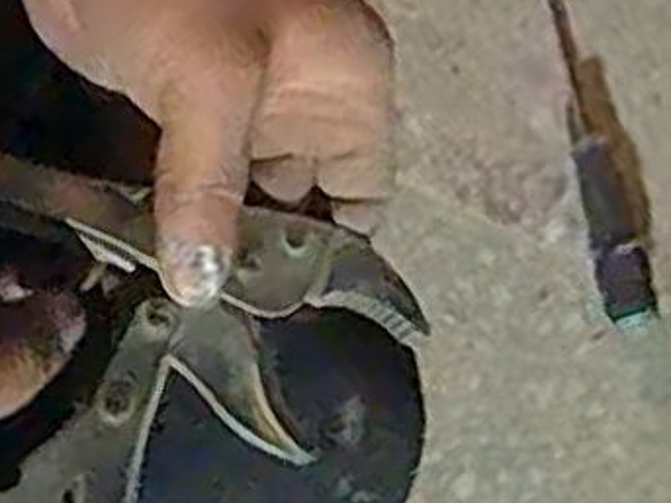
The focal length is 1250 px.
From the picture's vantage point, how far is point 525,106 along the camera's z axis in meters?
0.817

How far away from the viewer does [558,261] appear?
2.581 feet

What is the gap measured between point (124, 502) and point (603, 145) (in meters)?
0.534

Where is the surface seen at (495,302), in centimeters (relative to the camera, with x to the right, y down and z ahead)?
(9.2, 3.2, 77.5)

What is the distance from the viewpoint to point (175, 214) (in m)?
0.351

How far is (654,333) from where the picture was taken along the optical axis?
0.785 meters

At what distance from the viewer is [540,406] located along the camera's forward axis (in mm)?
757

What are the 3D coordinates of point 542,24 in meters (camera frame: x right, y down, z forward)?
(0.123, -0.138, 0.834)

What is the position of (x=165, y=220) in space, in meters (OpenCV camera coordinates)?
(-0.048, -0.009, 0.353)

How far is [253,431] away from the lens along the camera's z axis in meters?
0.363

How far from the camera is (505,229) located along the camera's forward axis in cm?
79.2

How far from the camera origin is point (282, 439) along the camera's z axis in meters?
0.366

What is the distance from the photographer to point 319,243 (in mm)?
389

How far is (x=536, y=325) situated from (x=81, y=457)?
1.552 ft

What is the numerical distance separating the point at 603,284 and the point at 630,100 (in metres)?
0.121
